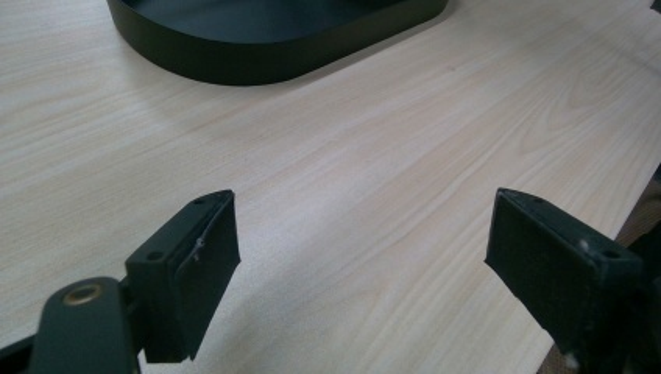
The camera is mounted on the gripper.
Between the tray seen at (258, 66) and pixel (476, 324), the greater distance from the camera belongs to the tray seen at (258, 66).
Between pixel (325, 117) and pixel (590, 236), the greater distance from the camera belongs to pixel (325, 117).
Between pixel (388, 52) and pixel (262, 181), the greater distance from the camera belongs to pixel (388, 52).
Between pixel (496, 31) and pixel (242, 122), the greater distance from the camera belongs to pixel (496, 31).
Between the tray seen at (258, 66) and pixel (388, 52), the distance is 10.7 centimetres.
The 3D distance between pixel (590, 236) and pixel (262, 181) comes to 13.3 centimetres.
